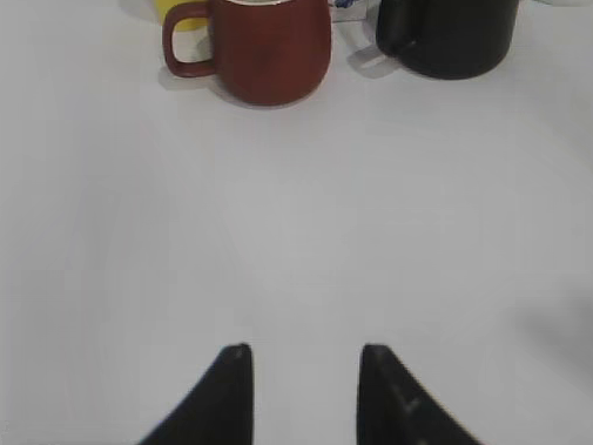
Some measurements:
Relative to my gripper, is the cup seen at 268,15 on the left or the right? Left.
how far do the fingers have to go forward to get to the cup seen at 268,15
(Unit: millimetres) 287 millimetres.
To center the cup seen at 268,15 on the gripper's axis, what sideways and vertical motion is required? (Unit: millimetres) 18 millimetres left, 68 millimetres up.
